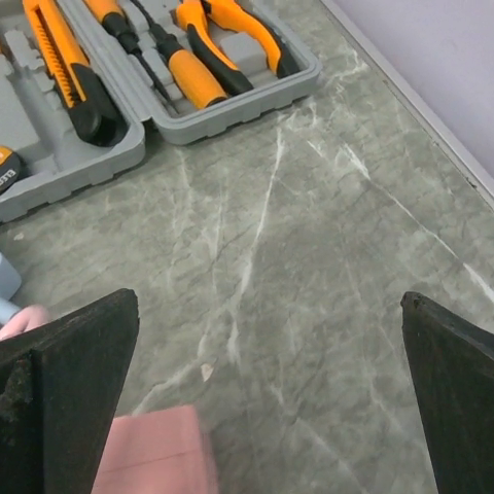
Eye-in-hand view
Measured at the fingertips, my distance to the grey tool case at [78, 83] is 21.1 cm.
Right now, the pink plug block at [154, 453] is 6.2 cm from the gripper tips.
